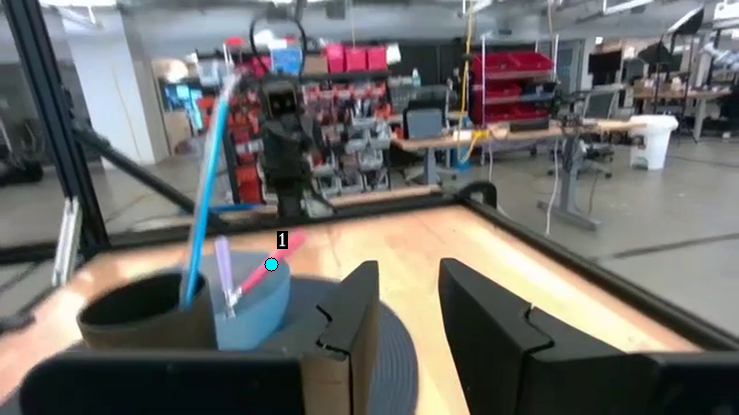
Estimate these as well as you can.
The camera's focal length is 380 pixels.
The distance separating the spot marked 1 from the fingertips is fourteen inches.
